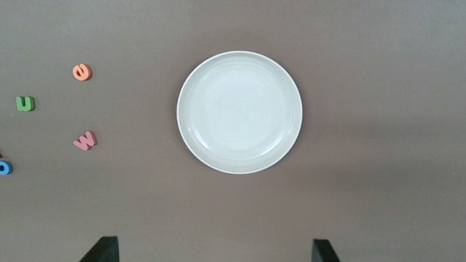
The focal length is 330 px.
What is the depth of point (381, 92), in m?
0.532
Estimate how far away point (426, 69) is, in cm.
52.3
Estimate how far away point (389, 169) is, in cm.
56.1
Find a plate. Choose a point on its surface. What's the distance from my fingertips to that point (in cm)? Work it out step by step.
Where the fingertips would meet: pixel (218, 246), depth ≈ 16.4 cm
Plate: pixel (238, 102), depth ≈ 53.4 cm
Ahead = object depth − fingertip depth = 53.4 − 16.4 = 37.0 cm
Right of the fingertips ≈ 0.9 cm
Down from the fingertips ≈ -10.0 cm
Total distance = √(ahead² + right² + down²) = √(37.0² + 0.9² + (-10.0)²) = 38.3 cm
